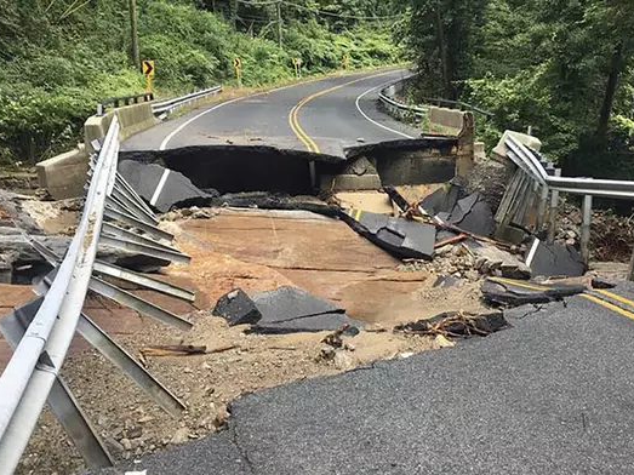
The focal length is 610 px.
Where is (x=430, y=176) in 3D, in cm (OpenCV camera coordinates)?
(316, -170, 1681)

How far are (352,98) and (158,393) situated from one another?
32388mm

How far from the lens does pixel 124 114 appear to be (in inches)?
686

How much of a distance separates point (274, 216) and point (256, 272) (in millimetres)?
3523

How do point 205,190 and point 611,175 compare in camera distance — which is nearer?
point 205,190

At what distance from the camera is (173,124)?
68.3 feet

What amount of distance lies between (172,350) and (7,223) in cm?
438

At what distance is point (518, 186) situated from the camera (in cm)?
1187

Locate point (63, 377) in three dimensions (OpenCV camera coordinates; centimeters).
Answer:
(-178, 98, 435)

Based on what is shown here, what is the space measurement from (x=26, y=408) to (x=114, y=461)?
892 millimetres

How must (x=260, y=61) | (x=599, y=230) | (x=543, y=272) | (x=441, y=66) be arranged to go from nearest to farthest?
(x=543, y=272) → (x=599, y=230) → (x=441, y=66) → (x=260, y=61)

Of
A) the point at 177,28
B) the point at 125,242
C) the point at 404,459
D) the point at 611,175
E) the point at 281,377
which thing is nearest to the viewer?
the point at 404,459

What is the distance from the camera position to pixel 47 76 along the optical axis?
68.5 feet

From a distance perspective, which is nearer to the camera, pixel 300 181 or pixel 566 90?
pixel 300 181

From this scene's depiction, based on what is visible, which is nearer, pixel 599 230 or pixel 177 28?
pixel 599 230

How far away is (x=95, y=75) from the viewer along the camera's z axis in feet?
77.0

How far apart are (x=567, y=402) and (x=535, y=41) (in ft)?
72.1

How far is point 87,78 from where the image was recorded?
22.8m

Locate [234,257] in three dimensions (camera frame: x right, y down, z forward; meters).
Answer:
(-1.29, 0.31, 9.63)

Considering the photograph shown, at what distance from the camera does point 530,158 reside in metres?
11.0

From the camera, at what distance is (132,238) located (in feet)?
23.5

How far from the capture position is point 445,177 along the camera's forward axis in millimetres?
16668

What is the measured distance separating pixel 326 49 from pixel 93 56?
37.7 metres
